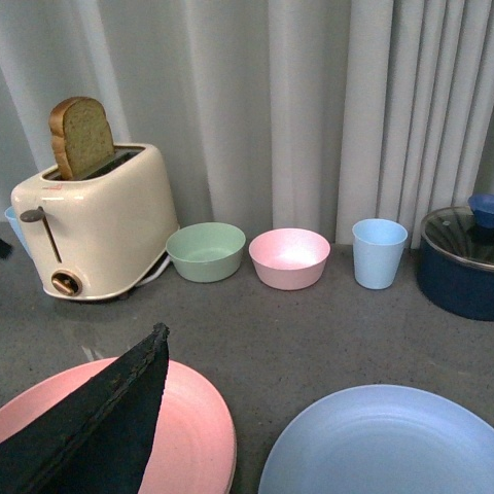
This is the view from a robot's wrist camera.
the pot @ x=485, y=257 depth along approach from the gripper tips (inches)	14
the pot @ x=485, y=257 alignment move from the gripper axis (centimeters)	right: 21, down: 18
